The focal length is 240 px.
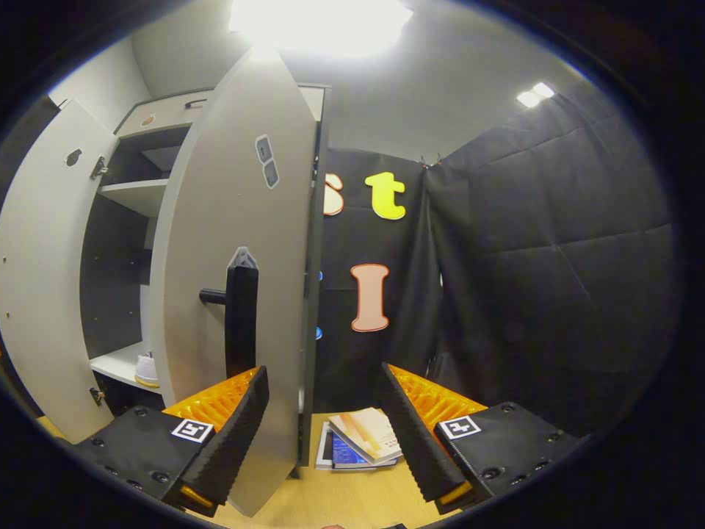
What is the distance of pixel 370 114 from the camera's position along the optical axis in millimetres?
1161

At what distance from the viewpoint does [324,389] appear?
88.2 cm

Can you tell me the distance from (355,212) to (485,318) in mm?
725

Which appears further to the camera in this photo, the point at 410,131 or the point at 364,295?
the point at 410,131

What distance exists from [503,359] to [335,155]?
1.205 m

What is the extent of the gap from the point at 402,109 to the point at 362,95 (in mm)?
286

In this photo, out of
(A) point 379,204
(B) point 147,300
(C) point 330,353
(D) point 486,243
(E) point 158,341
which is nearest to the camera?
(E) point 158,341

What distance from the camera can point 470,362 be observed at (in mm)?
743

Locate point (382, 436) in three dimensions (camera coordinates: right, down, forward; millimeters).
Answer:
(113, 566, 507)

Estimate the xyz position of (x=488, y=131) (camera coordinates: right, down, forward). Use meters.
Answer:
(0.576, -0.604, 0.678)

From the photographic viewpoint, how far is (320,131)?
38.0 centimetres

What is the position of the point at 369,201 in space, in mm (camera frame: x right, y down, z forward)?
(85, -327, 1049)

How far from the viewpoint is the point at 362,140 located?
1.110 m

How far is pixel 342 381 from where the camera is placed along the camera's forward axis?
901mm

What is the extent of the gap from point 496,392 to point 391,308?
1.979 ft

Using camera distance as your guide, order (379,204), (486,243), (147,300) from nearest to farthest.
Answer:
(147,300), (486,243), (379,204)

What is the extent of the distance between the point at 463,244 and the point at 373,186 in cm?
51.5

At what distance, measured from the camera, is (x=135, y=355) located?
1.161 feet

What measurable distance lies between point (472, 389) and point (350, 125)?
1.547 metres

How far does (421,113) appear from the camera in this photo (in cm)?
118.9

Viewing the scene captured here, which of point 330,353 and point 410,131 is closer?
point 330,353

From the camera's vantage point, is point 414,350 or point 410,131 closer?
point 414,350

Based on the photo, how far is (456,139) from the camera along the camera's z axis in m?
1.143
